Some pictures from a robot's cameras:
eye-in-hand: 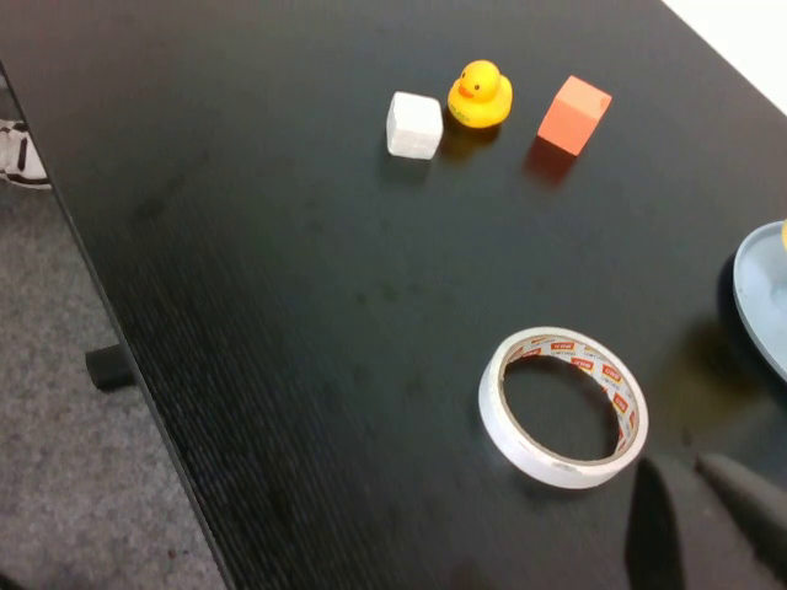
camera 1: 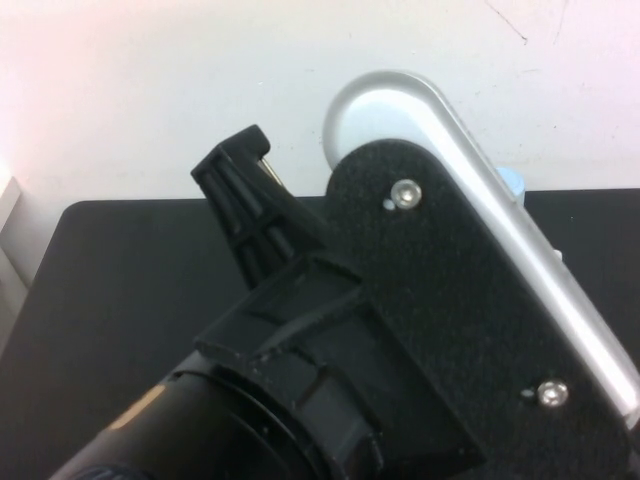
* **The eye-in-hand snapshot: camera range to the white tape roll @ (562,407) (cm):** 40.5
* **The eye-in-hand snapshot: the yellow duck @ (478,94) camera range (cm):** 50.1
